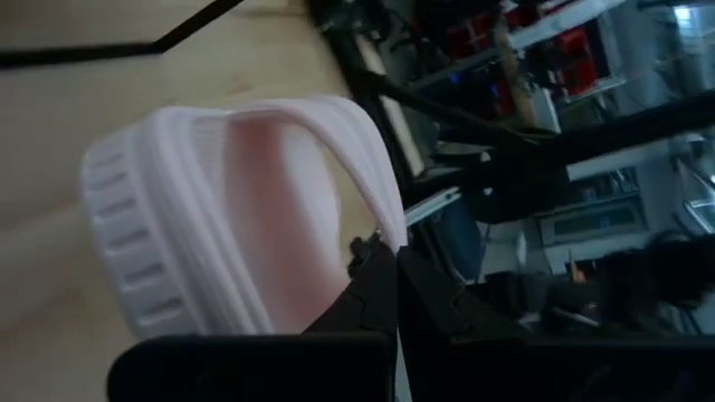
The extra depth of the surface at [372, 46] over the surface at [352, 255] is 195 mm.
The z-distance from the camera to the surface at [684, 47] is 3623 mm.
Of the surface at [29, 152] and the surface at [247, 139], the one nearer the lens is the surface at [247, 139].
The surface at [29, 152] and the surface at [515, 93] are 2280 mm apart.
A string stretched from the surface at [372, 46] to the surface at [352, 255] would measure 417 mm.
